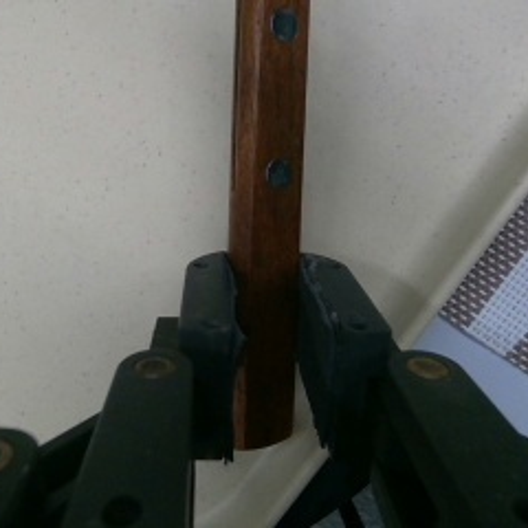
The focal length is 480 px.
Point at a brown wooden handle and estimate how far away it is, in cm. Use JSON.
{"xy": [271, 31], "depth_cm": 8.6}
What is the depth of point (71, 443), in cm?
6.6
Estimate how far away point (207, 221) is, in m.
0.12
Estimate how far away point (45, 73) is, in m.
0.13
